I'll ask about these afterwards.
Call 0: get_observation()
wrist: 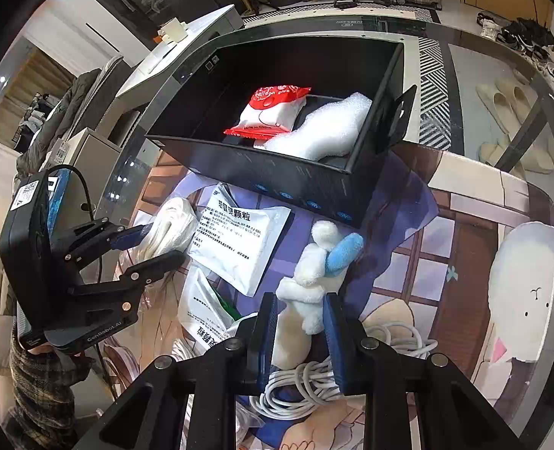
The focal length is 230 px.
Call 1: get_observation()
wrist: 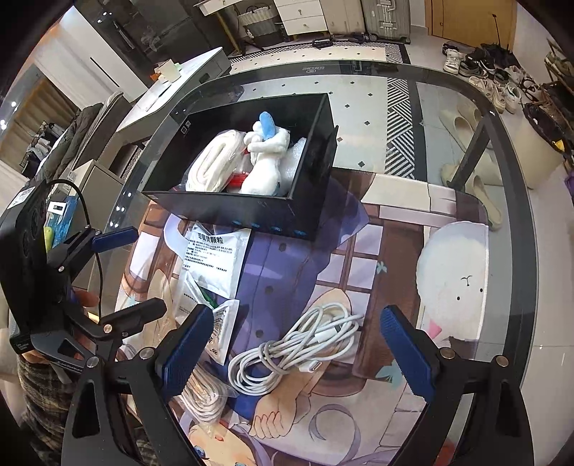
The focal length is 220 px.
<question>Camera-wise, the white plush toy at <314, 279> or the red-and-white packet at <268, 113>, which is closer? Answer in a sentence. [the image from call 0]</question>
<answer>Between the white plush toy at <314, 279> and the red-and-white packet at <268, 113>, the lens is nearest to the white plush toy.</answer>
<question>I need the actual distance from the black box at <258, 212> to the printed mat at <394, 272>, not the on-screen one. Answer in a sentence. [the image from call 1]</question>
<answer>In the real scene, the black box at <258, 212> and the printed mat at <394, 272> are separated by 4.8 inches, point to point.</answer>
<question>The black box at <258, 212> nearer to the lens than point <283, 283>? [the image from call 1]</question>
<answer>yep</answer>
